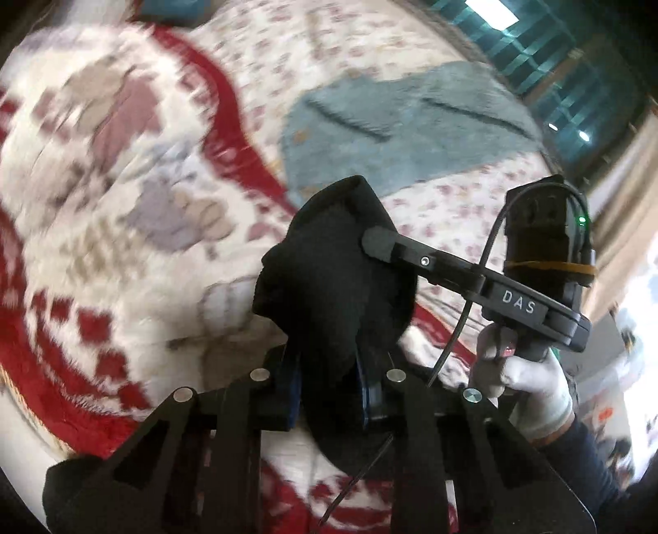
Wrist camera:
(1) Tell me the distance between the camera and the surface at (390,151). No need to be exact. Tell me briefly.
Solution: The camera is 18 in from the surface at (390,151).
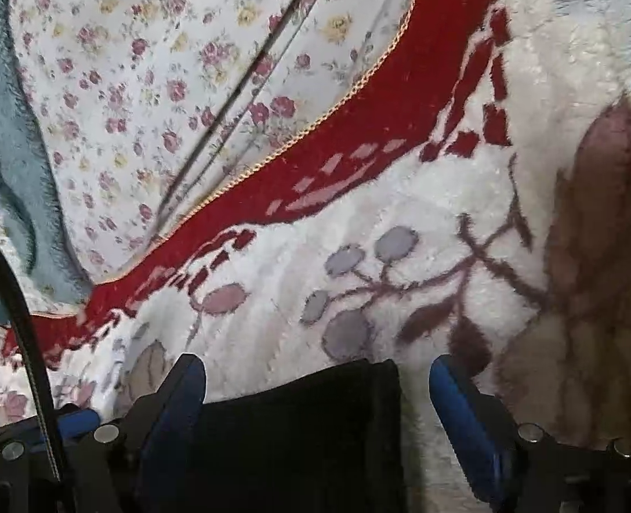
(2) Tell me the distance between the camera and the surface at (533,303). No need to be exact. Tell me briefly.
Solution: The camera is 5 in from the surface at (533,303).
